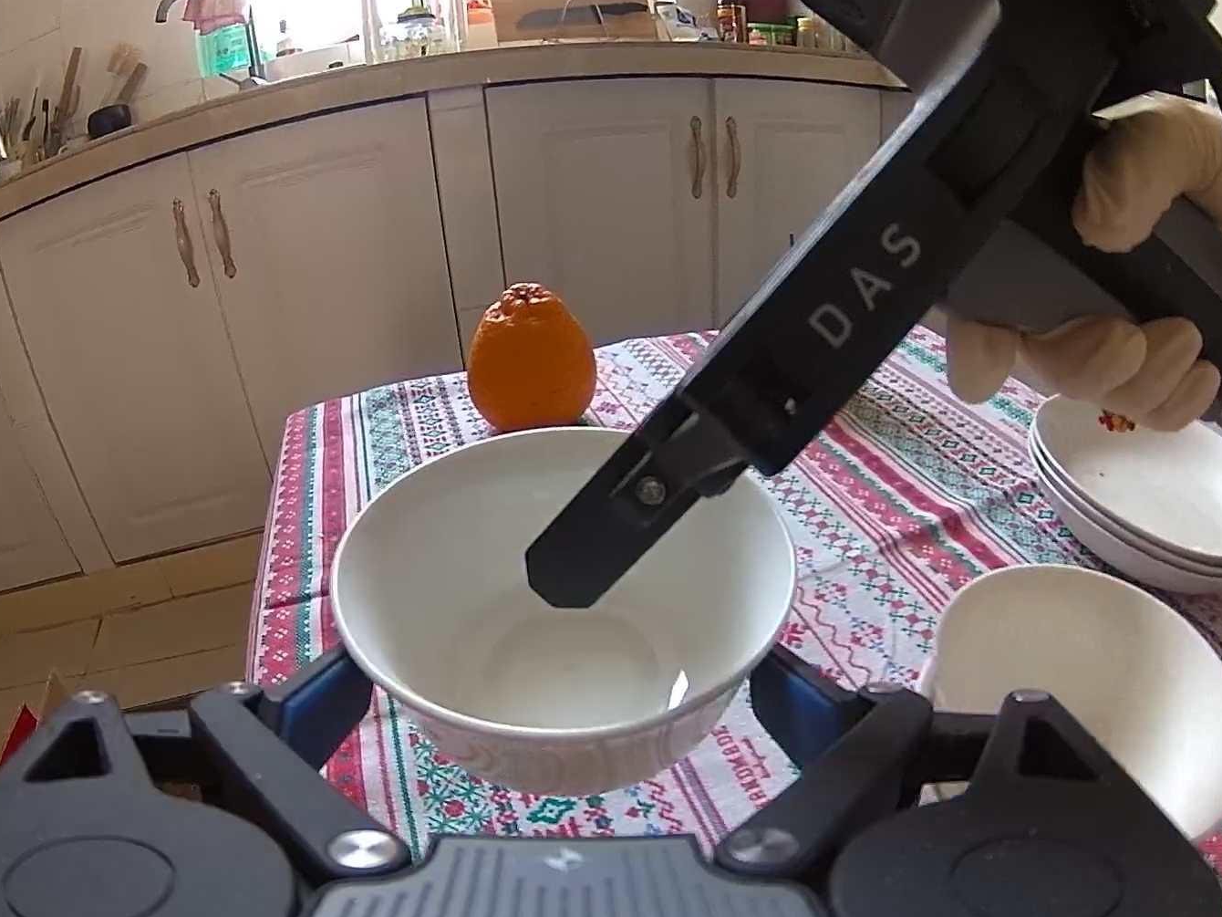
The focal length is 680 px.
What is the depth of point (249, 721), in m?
0.088
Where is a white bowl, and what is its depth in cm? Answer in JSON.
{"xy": [584, 659], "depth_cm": 17.9}
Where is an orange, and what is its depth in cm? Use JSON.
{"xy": [533, 359], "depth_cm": 39.6}
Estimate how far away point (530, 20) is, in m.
1.192
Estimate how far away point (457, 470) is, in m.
0.188
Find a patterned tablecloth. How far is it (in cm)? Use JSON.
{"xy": [891, 505], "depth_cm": 34.4}
